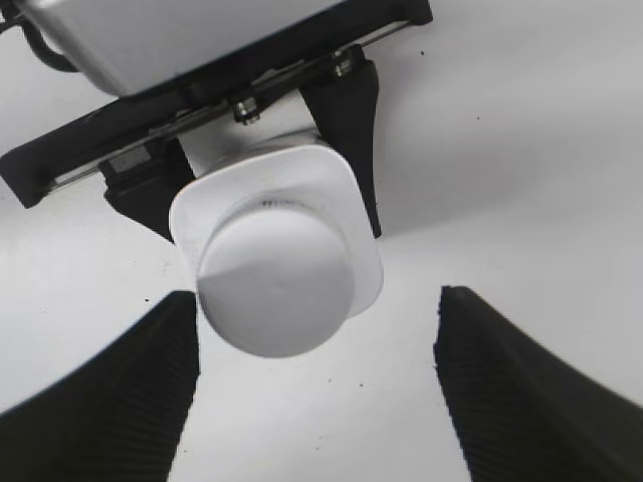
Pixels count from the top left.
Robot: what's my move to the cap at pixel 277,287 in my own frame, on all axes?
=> left: 1.0 cm, up: 0.9 cm, forward: 0.3 cm
